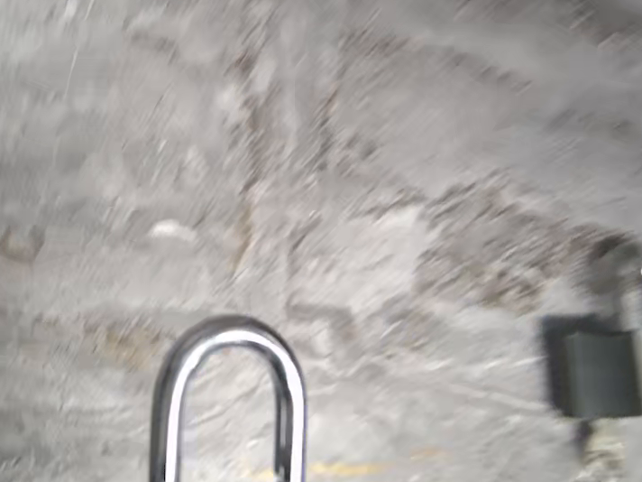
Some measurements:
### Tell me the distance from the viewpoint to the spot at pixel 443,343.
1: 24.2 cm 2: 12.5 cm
1

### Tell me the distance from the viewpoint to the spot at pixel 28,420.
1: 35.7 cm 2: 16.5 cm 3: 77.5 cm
2

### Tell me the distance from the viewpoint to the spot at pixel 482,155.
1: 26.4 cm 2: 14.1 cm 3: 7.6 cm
1

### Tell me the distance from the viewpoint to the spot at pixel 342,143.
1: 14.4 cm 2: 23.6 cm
2

